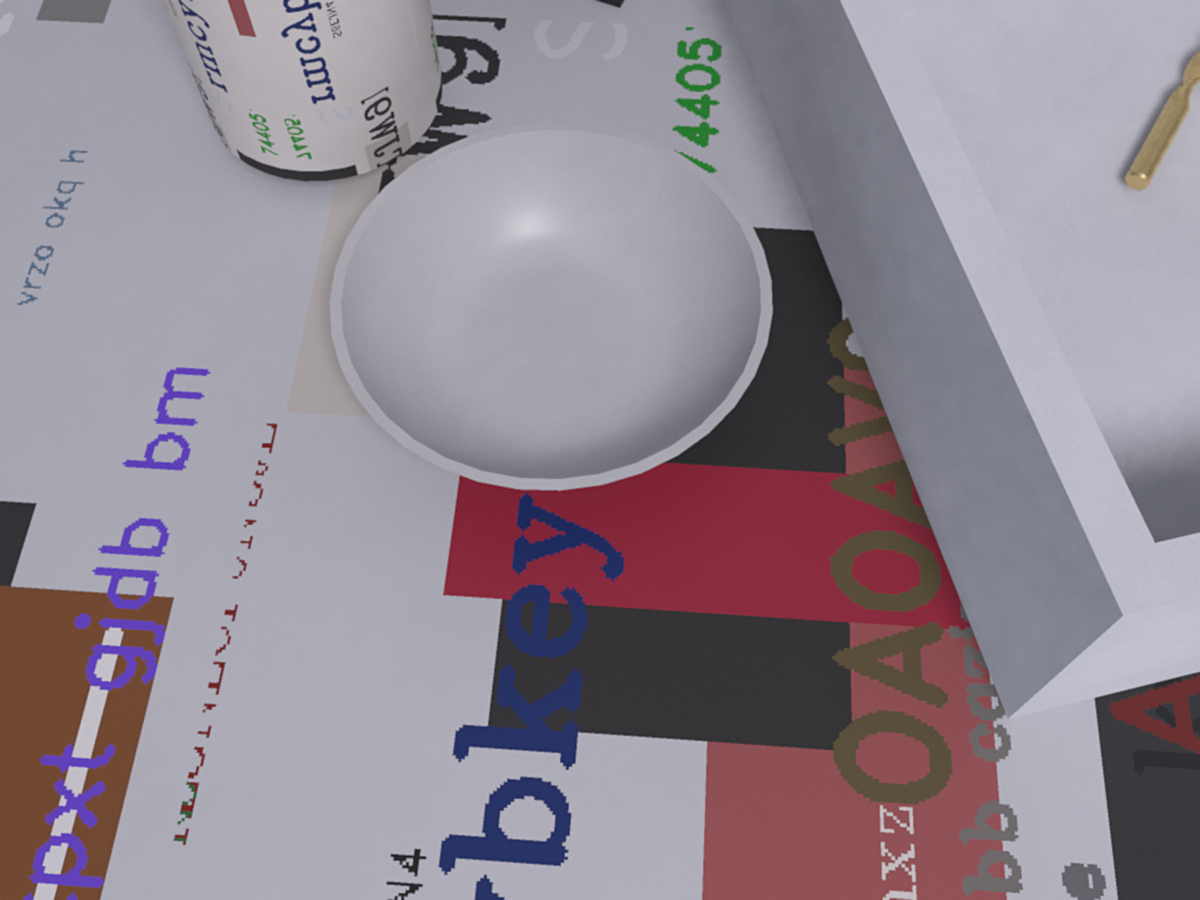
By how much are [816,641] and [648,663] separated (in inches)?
1.69

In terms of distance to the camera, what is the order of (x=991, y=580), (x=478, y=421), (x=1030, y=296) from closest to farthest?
(x=1030, y=296) → (x=991, y=580) → (x=478, y=421)

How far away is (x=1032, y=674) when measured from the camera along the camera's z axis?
0.918 ft

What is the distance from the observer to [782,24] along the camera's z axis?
356mm

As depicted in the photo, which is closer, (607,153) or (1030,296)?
(1030,296)

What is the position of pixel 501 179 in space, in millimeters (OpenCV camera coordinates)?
(-28, -78, 352)

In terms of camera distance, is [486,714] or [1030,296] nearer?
[1030,296]

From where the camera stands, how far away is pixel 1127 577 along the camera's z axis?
0.237 m

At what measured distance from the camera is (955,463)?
0.298m

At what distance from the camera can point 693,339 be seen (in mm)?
340

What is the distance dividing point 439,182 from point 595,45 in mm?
93

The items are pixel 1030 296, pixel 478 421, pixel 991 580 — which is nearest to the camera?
pixel 1030 296

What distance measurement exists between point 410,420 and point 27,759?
0.124 m

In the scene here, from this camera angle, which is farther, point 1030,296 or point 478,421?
point 478,421

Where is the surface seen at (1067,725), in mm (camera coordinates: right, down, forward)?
(114, 67, 299)

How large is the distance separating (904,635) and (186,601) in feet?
0.603

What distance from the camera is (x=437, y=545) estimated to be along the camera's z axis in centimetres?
32.1

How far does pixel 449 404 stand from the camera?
33.3 cm

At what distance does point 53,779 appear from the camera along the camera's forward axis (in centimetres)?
29.4

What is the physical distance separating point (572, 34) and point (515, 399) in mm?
142

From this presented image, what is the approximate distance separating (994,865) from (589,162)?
21.4 centimetres

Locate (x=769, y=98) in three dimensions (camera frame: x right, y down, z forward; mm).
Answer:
(53, -110, 383)

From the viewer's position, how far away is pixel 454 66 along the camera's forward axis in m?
0.399
